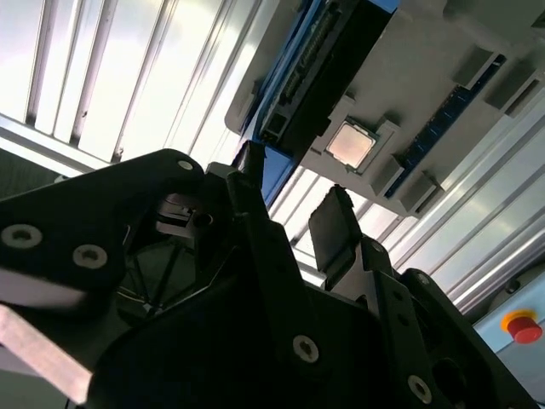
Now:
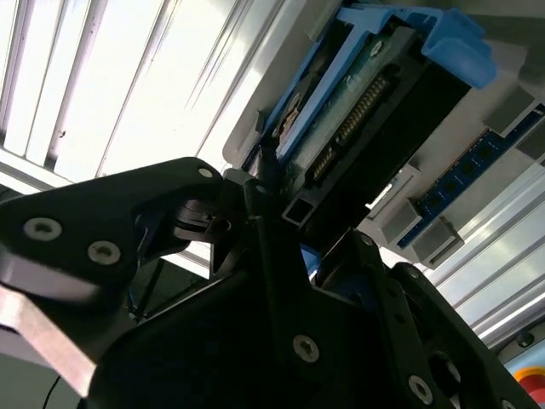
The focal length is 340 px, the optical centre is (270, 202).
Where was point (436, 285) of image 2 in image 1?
[426, 239]
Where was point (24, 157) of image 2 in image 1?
[52, 135]
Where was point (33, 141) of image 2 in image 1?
[59, 121]
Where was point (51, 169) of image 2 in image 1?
[75, 146]
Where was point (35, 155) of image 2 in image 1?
[61, 134]
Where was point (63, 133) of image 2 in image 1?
[85, 113]
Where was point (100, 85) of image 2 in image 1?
[116, 67]
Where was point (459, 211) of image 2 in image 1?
[440, 165]
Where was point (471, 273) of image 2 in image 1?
[457, 225]
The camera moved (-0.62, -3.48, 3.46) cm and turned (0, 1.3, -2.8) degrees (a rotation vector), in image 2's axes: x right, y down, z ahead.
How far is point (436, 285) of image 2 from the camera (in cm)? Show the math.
Match in image 1: (426, 239)
Lens distortion: small
With the camera's turn undone = (426, 239) rotated by (0, -1.3, 2.8) degrees = (415, 246)
Disparity in y = 246 - 285 = -39 px
Pixels from centre = 246 - 202 = 44 px
Depth = (focal length * move down - pixels from centre * move ahead) / disparity = (340 * (-3.48) - 44 * 3.46) / (-39) = (-1183.2 - 152.24) / (-39) = -1335.44 / (-39) = 34.2 cm
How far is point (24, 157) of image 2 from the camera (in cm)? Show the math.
Match in image 1: (52, 135)
Lens distortion: small
With the camera's turn undone = (52, 135) rotated by (0, -1.3, 2.8) degrees = (45, 123)
Disparity in y = 123 - 157 = -34 px
Pixels from centre = 123 - 202 = -79 px
Depth = (focal length * move down - pixels from centre * move ahead) / disparity = (340 * (-3.48) - (-79) * 3.46) / (-34) = (-1183.2 - (-273.34)) / (-34) = -909.86 / (-34) = 26.8 cm
